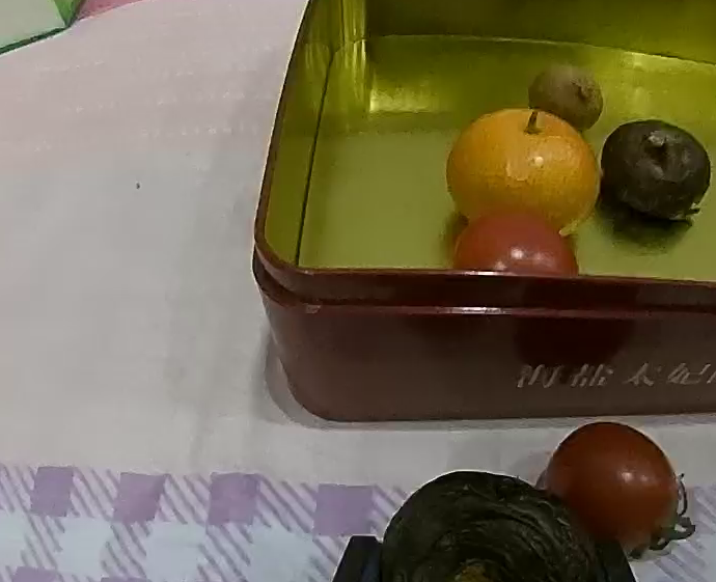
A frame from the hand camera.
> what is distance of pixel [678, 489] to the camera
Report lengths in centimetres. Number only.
11
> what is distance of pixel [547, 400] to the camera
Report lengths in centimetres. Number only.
14
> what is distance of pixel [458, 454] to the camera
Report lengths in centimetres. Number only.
14
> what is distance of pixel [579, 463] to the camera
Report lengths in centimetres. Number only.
12
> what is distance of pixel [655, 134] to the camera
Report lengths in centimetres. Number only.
17
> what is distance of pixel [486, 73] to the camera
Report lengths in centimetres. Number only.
24
